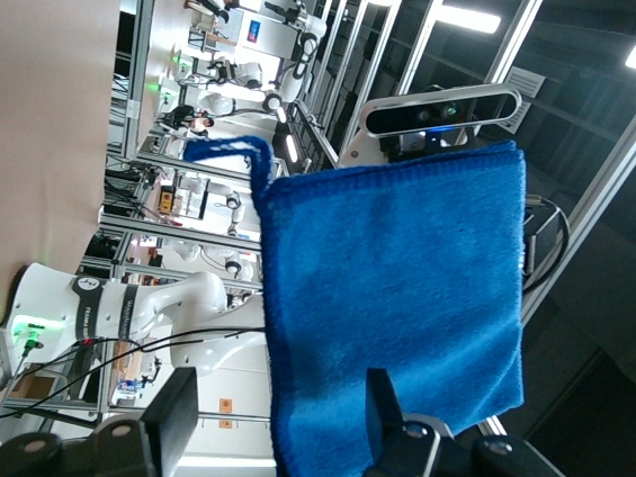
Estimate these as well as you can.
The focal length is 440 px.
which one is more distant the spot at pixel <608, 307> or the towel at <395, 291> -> The spot at pixel <608, 307> is the more distant one.
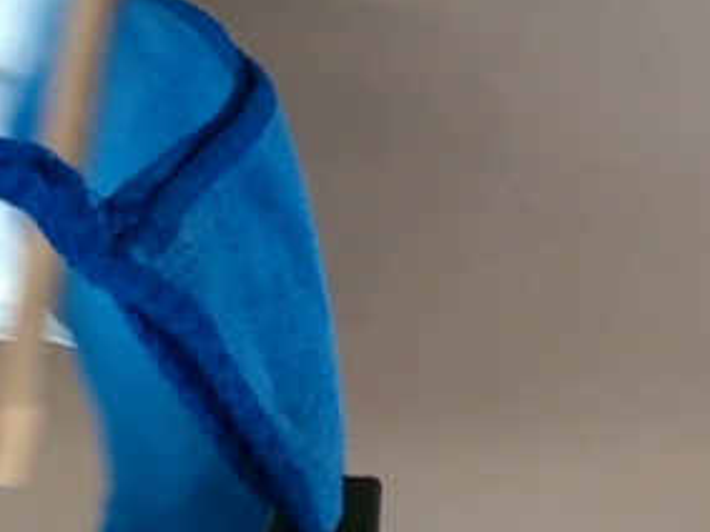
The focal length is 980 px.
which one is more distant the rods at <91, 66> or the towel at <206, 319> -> The rods is the more distant one.
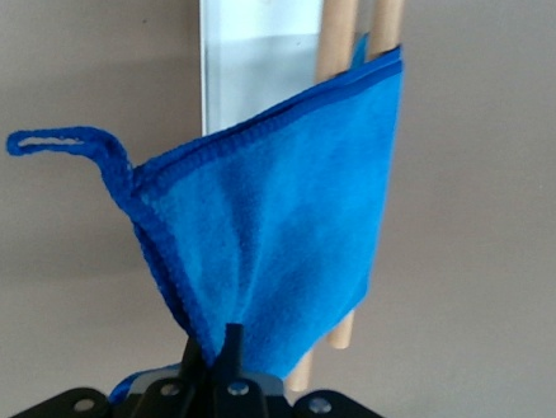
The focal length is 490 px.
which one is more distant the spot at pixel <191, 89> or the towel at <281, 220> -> The spot at pixel <191, 89> is the more distant one.
